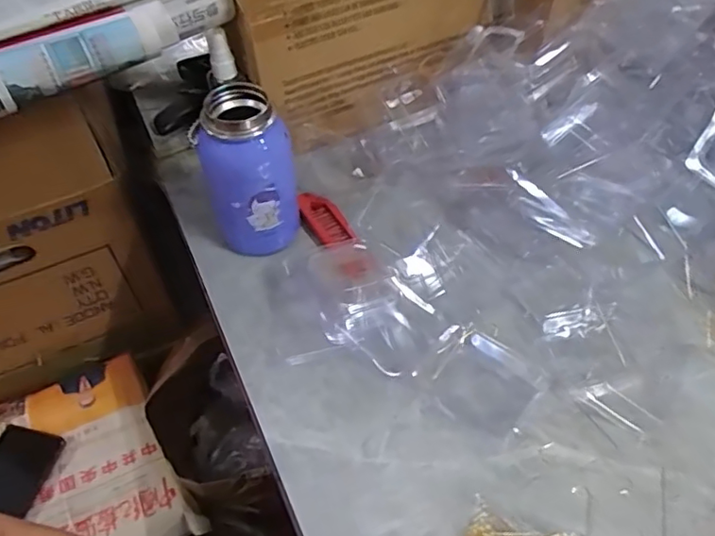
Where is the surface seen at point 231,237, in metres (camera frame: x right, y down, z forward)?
(-0.114, -0.028, 0.518)

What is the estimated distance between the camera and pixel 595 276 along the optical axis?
48.9cm

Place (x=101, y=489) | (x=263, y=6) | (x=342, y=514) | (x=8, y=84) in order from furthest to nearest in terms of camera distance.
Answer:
(x=101, y=489) > (x=263, y=6) > (x=8, y=84) > (x=342, y=514)

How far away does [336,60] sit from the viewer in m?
0.57

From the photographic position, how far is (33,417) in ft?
2.38

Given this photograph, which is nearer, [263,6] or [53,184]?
[263,6]

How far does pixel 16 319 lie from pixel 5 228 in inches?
6.16

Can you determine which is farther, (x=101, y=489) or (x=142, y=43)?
(x=101, y=489)

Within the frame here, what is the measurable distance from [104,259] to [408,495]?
1.597ft

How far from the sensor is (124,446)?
70.1 cm

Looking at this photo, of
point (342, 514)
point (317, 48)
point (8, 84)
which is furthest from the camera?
point (317, 48)

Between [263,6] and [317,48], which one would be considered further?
[317,48]

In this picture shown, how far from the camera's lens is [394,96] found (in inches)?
24.44

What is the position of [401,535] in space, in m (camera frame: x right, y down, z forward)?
(0.029, 0.177, 0.378)

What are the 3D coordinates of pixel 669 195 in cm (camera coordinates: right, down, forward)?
(27.9, -6.5, 51.1)

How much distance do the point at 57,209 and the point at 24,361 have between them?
0.26 metres

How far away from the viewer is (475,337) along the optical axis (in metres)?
0.47

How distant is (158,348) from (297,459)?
0.52 metres

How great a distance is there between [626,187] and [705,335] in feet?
0.46

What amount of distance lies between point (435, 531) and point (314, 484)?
8.7 cm

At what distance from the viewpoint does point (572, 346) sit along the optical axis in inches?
18.19

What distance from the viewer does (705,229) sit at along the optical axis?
1.669 ft

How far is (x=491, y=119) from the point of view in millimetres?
545
